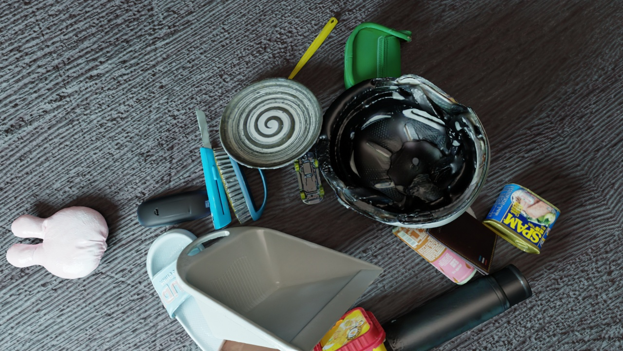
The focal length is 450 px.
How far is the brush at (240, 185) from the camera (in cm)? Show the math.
Opposite edges: (220, 147), (246, 221)
Actual size parallel to the image plane ~ 13.5 cm
Apparent size = sqrt((246 - 220)**2 + (221 - 147)**2) = 78 px
Depth = focal length * actual size / apparent size = 450 * 13.5 / 78 = 77.9 cm
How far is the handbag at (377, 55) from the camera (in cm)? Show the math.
Opposite edges: (346, 41), (410, 40)
Actual size parallel to the image plane ~ 11.3 cm
Apparent size = sqrt((410 - 346)**2 + (41 - 40)**2) = 64 px
Depth = focal length * actual size / apparent size = 450 * 11.3 / 64 = 79.5 cm
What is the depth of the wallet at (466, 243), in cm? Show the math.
Opposite edges: (428, 228), (489, 273)
Actual size parallel to the image plane ~ 12.6 cm
Apparent size = sqrt((489 - 428)**2 + (273 - 228)**2) = 76 px
Depth = focal length * actual size / apparent size = 450 * 12.6 / 76 = 74.6 cm
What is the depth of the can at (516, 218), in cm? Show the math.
Opposite edges: (494, 202), (548, 234)
Actual size parallel to the image plane ~ 10.8 cm
Apparent size = sqrt((548 - 494)**2 + (234 - 202)**2) = 63 px
Depth = focal length * actual size / apparent size = 450 * 10.8 / 63 = 77.1 cm
